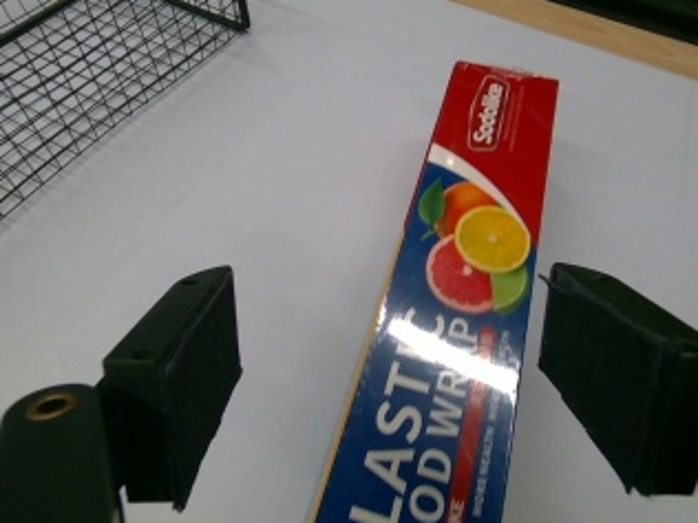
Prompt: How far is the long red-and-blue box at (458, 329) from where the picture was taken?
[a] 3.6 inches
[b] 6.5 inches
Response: b

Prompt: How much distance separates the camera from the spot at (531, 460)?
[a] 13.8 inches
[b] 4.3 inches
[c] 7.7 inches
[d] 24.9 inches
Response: c

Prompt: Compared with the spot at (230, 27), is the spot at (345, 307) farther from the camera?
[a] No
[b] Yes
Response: a

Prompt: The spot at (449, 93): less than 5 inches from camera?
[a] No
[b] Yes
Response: a

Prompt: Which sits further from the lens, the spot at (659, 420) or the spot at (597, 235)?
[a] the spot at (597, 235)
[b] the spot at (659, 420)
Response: a

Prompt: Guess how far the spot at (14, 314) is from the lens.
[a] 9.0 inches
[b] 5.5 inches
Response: a

